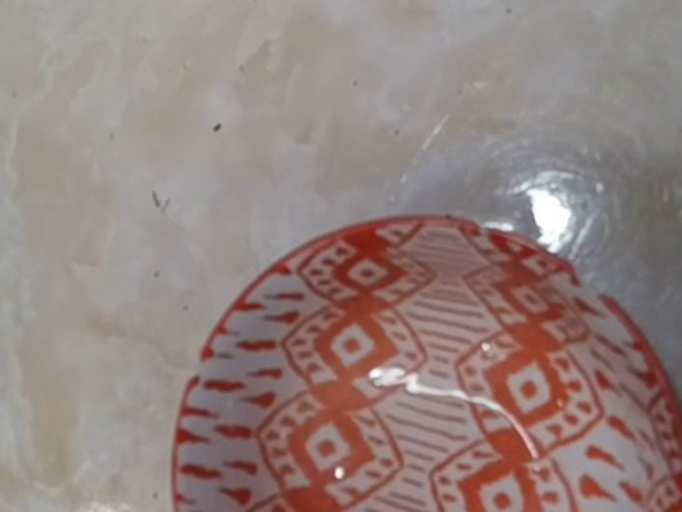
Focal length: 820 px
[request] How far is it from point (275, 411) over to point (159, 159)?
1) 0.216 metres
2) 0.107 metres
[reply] 2
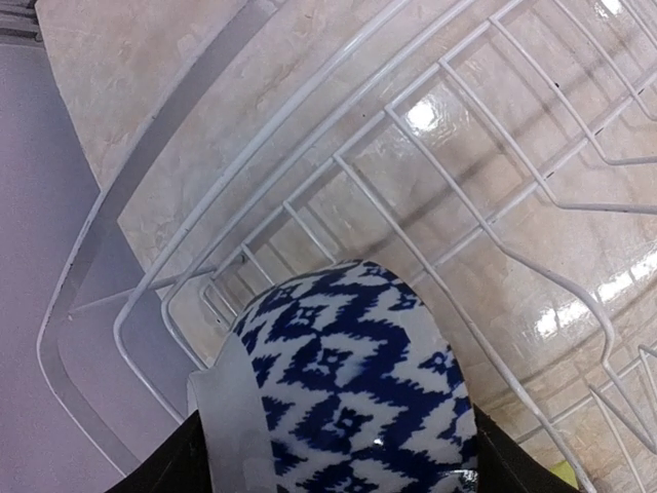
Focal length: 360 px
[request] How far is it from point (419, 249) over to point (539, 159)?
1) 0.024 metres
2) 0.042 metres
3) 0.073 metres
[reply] 3
